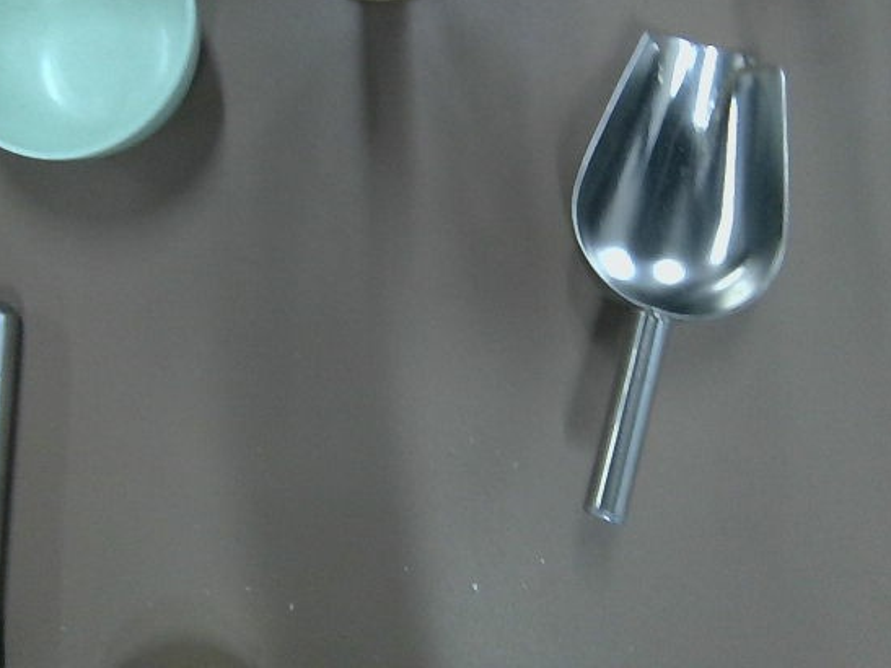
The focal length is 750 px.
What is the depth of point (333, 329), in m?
0.400
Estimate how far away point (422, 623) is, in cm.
38.9
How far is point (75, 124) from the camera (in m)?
0.404
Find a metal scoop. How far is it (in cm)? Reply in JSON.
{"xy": [681, 186], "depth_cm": 36.4}
